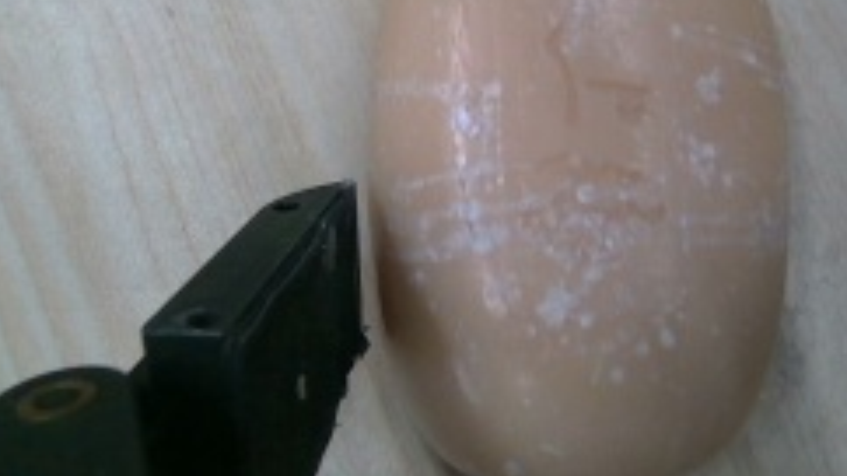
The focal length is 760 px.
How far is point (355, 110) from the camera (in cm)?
12.3
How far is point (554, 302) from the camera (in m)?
0.09
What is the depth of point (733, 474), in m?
0.12
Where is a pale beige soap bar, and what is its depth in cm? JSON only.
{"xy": [579, 183], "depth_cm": 9.4}
